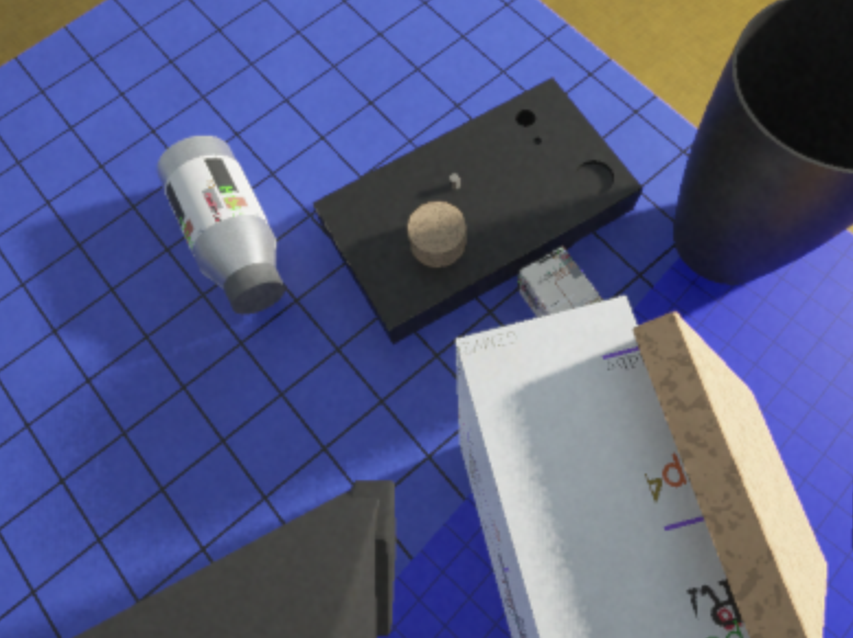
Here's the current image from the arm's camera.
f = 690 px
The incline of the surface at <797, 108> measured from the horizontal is 84 deg.
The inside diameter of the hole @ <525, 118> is 1.2 cm.
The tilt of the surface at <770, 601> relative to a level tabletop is 28 deg.
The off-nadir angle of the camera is 21 deg.
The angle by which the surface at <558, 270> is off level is 0 deg.
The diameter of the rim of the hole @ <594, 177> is 2.2 cm.
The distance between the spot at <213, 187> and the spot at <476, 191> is 14.3 cm.
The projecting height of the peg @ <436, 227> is 1.7 cm.
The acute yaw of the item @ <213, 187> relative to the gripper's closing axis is 63 deg.
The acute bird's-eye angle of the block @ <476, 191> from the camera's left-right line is 30 deg.
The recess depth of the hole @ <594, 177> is 0.3 cm.
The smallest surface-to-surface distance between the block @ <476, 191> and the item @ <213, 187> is 2.7 cm.
